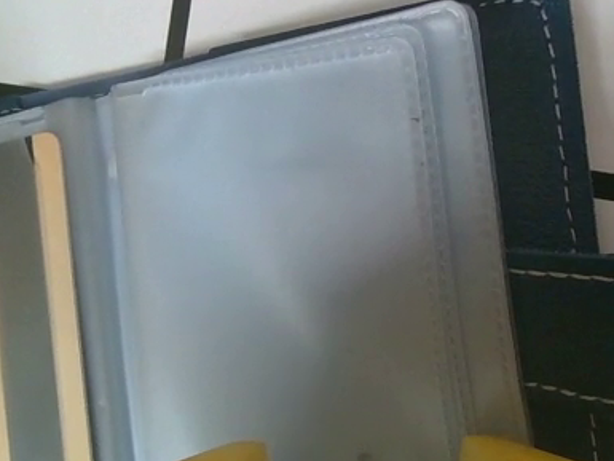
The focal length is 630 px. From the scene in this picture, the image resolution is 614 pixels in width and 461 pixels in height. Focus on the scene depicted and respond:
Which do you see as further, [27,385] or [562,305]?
[27,385]

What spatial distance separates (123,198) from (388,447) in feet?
0.208

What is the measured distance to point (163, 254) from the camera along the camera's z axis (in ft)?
0.372

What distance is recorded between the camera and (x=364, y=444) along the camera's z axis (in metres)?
0.098

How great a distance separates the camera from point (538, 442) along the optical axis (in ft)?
0.294

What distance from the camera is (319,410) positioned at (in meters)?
0.101

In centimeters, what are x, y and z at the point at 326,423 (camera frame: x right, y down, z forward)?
(0.3, 3.1, 10.0)

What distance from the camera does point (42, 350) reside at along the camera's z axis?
0.118 m

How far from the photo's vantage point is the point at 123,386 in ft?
0.390

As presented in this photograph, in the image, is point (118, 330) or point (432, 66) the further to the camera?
point (118, 330)

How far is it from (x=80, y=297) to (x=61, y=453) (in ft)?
0.093

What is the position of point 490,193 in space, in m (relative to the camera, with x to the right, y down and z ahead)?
(0.027, -0.005, 0.090)

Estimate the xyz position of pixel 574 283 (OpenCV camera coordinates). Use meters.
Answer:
(0.037, 0.007, 0.085)

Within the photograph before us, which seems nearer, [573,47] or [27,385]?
[573,47]

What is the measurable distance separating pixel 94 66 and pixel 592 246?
9.6 centimetres

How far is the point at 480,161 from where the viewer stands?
9.0 cm

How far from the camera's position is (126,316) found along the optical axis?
0.119 metres

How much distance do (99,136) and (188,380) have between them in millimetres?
47

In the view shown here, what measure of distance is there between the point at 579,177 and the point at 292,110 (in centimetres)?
4.4

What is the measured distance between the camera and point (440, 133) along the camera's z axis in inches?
3.60

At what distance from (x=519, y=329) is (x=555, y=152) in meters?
0.026
